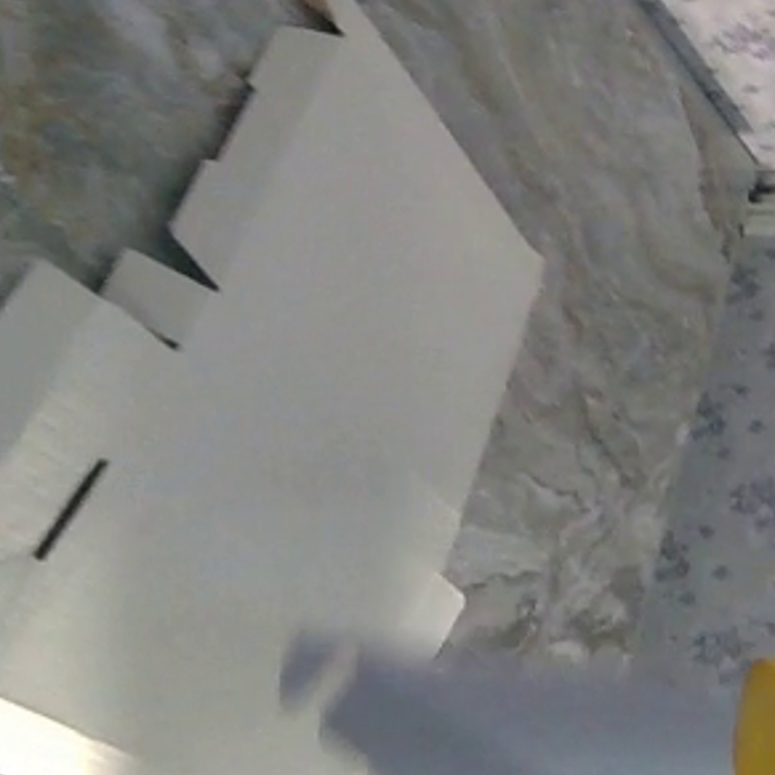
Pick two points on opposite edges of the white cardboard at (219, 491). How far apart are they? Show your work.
Actual span ~ 31.5 cm
Edge pixels: (49, 724), (463, 159)
Span in pixels = sqrt((463 - 49)**2 + (724 - 159)**2) = 700 px
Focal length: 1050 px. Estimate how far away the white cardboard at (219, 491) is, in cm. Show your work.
Depth = focal length * actual span / span in pixels = 1050 * 31.5 / 700 = 47.2 cm
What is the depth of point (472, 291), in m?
0.534
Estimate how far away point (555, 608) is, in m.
0.635
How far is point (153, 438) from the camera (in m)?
0.389
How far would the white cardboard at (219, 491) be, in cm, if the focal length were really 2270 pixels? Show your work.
Depth = focal length * actual span / span in pixels = 2270 * 31.5 / 700 = 102.2 cm
